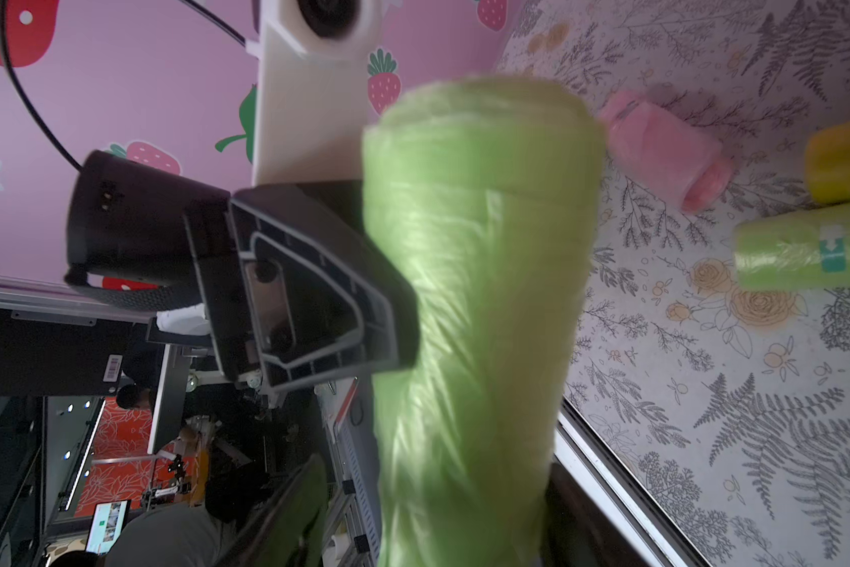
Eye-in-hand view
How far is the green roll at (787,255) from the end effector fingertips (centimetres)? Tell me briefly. Around 30.1cm, I'd say.
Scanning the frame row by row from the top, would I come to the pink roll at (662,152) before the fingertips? Yes.
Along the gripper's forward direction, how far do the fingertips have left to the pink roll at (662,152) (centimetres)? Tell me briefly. Close to 26.0cm.
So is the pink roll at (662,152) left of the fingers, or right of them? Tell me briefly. The pink roll at (662,152)? right.
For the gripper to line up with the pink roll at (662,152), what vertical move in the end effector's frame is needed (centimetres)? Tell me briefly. Looks like 5.7cm up.
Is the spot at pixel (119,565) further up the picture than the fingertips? No.
